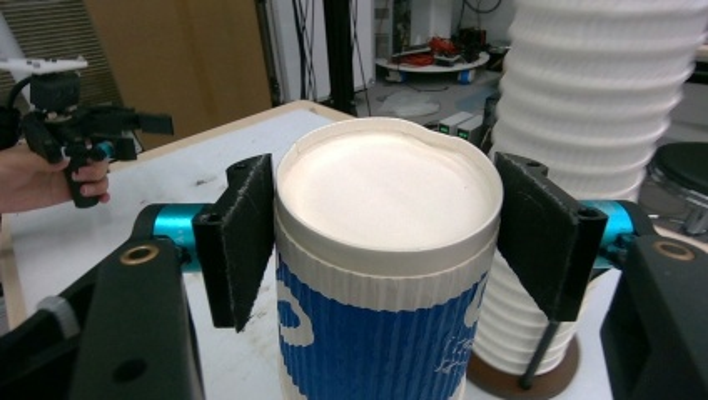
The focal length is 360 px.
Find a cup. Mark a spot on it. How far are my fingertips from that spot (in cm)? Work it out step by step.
Where the fingertips would meet: at (382, 220), depth ≈ 11.2 cm
Cup: at (388, 275), depth ≈ 7.6 cm
Ahead = object depth − fingertip depth = 7.6 − 11.2 = -3.6 cm
Right of the fingertips ≈ -0.2 cm
Down from the fingertips ≈ 1.0 cm
Straight-line distance = √(ahead² + right² + down²) = √((-3.6)² + (-0.2)² + 1.0²) = 3.7 cm
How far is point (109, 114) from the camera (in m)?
0.41
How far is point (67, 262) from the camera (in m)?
0.41
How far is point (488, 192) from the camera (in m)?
0.09
